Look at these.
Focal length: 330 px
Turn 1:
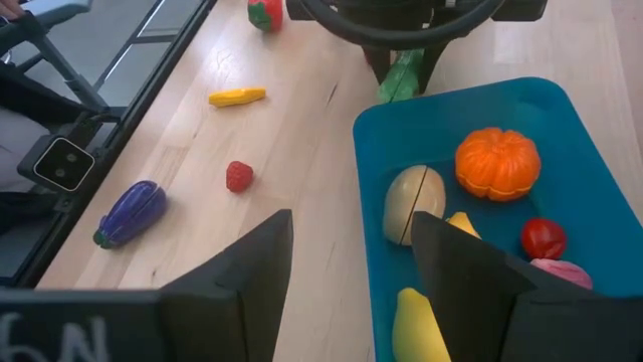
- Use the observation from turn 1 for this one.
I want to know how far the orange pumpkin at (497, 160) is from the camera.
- ~0.210 m
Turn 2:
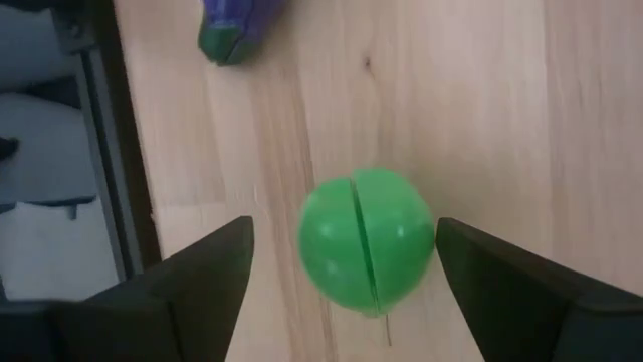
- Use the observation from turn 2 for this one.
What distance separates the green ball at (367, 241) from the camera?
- ~0.107 m
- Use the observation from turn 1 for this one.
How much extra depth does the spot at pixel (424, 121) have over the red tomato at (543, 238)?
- ~0.040 m
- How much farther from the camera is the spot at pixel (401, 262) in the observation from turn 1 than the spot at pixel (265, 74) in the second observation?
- 0.070 m
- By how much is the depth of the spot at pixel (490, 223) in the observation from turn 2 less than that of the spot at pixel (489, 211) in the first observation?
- 0.093 m
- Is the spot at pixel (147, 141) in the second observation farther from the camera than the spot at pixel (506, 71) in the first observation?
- No
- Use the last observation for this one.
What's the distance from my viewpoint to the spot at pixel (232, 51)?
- ~0.142 m
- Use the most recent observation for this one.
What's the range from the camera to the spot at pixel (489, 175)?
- ~0.135 m
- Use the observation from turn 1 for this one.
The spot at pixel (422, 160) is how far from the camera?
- ~0.261 m
